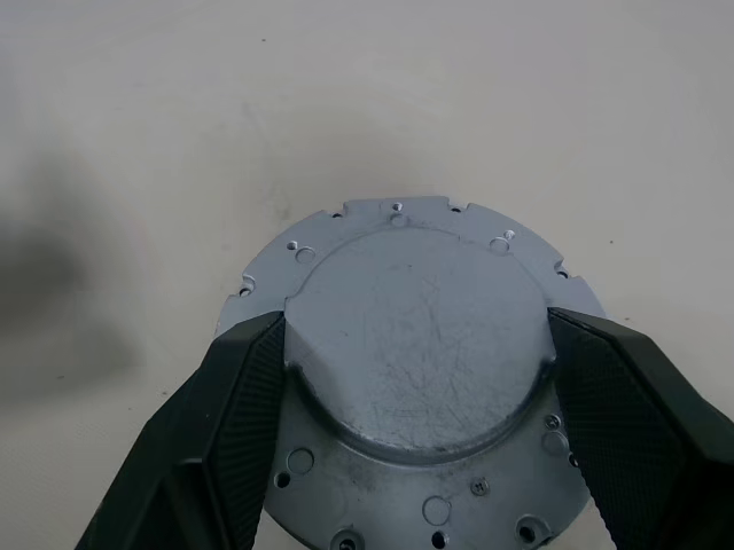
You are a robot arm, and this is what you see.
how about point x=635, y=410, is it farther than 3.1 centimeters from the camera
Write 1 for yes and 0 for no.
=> 1
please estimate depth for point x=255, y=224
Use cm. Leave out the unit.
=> 16.5
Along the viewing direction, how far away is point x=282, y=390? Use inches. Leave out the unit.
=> 3.6
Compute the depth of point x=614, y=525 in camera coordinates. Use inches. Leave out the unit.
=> 2.8
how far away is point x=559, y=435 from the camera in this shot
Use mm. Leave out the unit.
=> 87
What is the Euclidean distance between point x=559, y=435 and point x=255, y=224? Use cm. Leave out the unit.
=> 12.0
